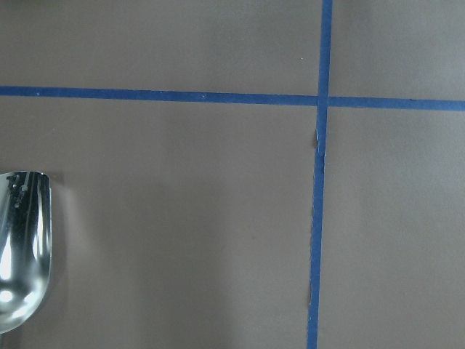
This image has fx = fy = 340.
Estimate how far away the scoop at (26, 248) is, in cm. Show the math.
Real size ≈ 14.6 cm
Edges: (26, 171), (26, 321)
Size in pixels = 321 - 171 = 150 px
Depth = focal length · real size / size in pixels = 340 · 14.6 / 150 = 33.1 cm
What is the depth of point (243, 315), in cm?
33.8
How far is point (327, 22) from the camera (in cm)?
33.4
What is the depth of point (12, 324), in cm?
31.8
